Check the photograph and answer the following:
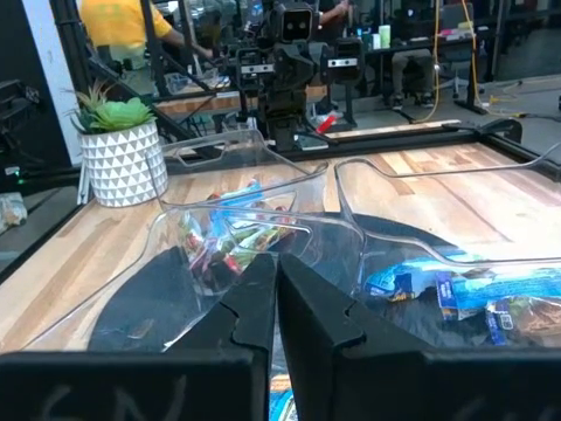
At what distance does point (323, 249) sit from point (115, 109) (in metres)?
0.461

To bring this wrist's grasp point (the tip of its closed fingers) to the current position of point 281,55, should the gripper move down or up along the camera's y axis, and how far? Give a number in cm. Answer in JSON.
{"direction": "up", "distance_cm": 23.9}

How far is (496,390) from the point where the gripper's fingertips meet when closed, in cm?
7.5

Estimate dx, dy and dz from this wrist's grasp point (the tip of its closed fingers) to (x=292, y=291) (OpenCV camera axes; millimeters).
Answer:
(2, 0, -25)

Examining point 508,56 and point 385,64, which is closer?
point 385,64

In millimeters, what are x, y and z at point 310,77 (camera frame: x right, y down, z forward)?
(41, -188, 544)

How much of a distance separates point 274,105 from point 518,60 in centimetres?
504.8

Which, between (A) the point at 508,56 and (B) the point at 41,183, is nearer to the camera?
(B) the point at 41,183

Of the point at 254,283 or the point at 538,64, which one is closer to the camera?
the point at 254,283

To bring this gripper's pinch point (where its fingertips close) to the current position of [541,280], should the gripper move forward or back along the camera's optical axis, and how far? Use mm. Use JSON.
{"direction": "forward", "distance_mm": 212}

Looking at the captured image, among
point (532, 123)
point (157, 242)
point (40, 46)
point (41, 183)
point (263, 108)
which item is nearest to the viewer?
point (157, 242)

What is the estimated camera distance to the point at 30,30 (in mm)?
2285

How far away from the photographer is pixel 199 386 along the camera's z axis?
34 mm

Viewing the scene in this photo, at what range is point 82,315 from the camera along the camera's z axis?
0.361 meters

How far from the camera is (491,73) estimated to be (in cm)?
459.8

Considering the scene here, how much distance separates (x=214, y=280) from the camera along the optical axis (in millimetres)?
364

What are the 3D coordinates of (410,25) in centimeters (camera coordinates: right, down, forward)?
(130.5, -187.0, 394.7)

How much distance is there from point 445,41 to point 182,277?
4.252m

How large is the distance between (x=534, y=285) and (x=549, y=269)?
30 mm

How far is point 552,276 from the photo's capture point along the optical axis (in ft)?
1.066

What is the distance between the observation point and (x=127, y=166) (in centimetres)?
59.1

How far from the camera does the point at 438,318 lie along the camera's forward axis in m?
0.318

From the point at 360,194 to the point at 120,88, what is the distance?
461 millimetres

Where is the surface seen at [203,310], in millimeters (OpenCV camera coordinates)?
(-72, 94, 352)

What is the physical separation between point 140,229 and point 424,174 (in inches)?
17.50

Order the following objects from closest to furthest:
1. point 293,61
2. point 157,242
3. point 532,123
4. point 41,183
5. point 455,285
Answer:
point 455,285 < point 157,242 < point 293,61 < point 41,183 < point 532,123

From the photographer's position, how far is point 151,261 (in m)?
0.449
